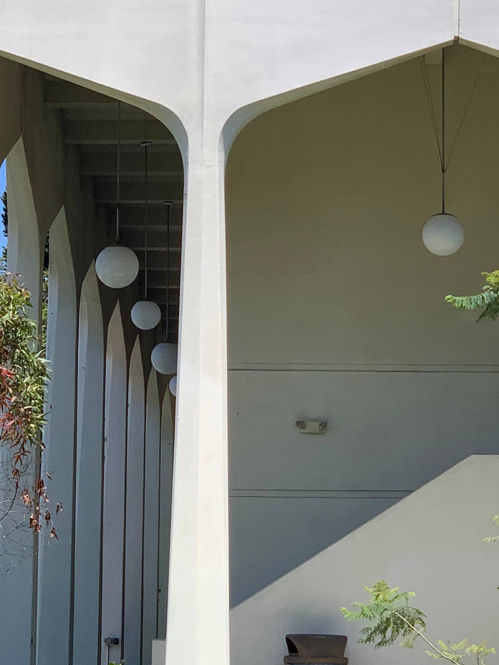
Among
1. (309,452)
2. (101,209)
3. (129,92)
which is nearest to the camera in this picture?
(129,92)

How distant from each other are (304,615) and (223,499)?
2737 mm

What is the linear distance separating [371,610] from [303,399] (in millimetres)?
3069

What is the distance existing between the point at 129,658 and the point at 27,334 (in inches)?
641

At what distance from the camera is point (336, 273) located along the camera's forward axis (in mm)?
12247

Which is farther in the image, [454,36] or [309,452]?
[309,452]

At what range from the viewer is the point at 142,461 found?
24470 millimetres

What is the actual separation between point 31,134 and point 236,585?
4.49 m

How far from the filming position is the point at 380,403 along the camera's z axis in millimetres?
12105

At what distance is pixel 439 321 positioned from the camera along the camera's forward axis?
12204mm

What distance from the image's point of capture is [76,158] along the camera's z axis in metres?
15.9

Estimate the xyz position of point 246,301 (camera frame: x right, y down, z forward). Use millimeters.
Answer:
(-23, -265, 12233)

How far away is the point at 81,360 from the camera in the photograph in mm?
17094

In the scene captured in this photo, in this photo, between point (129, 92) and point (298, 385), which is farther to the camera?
point (298, 385)

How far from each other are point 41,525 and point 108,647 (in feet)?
25.9

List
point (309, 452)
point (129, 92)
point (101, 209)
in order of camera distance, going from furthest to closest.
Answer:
point (101, 209)
point (309, 452)
point (129, 92)

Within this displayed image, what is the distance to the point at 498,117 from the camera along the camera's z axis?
40.0 feet

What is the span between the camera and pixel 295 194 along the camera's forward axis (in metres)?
12.3

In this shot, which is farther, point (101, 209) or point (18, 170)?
point (101, 209)

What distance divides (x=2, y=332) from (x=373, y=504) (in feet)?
14.7

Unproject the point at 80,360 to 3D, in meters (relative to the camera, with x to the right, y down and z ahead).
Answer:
(-2.02, 0.33, 17.11)

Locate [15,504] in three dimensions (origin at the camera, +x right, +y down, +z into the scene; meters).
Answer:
(-2.18, 1.61, 13.38)

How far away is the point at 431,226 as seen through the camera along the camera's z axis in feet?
36.0
